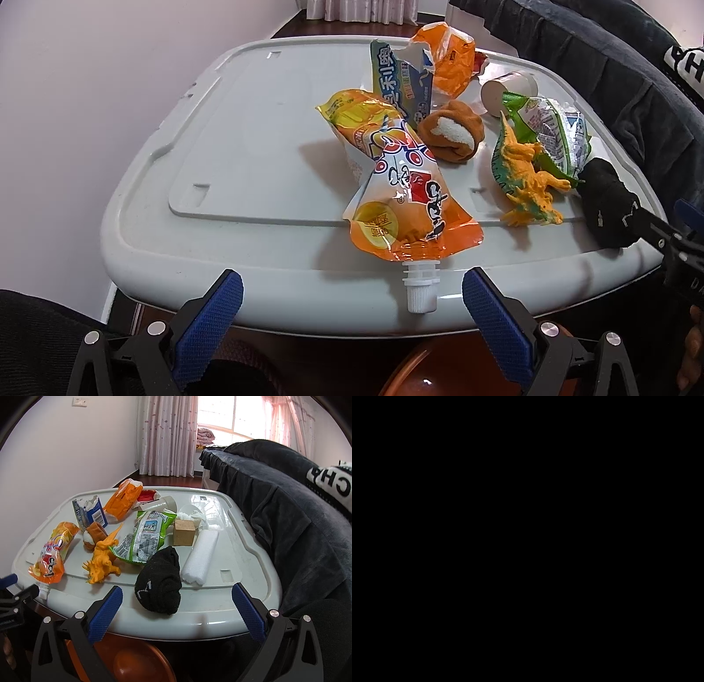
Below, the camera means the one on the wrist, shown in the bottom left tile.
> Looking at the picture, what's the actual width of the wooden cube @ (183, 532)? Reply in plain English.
I'd say 3.8 centimeters.
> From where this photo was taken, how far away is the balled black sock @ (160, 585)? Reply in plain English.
Depth: 12.8 centimeters.
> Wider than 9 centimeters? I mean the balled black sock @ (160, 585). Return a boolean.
false
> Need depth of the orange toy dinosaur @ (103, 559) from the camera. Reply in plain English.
Somewhere near 16.6 centimeters.
